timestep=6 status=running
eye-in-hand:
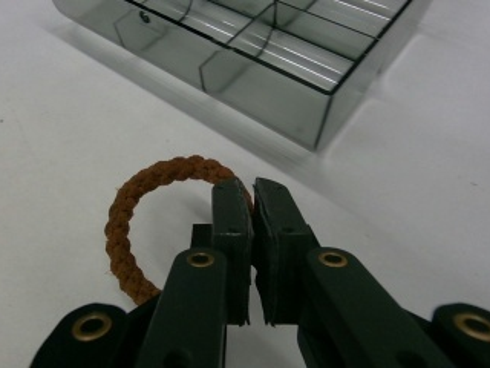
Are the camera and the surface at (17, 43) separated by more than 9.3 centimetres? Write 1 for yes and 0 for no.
1

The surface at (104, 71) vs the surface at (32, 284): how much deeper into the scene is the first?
Approximately 6.0 centimetres

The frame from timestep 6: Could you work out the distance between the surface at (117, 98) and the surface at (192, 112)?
Approximately 4.3 centimetres

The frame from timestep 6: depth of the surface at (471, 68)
Approximately 18.1 centimetres

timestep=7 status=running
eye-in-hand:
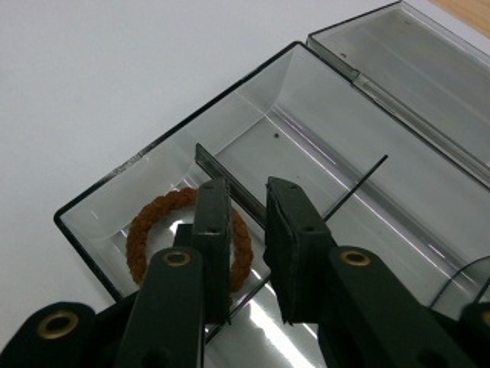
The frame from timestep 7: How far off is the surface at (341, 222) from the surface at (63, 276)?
Approximately 12.6 centimetres

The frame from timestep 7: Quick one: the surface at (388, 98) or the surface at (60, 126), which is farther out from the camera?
The surface at (60, 126)

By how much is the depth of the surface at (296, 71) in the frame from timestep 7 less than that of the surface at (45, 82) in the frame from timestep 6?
2.6 centimetres

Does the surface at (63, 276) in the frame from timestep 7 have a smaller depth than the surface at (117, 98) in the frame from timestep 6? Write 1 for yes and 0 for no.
1

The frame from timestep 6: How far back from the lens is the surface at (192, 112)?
Approximately 16.9 centimetres

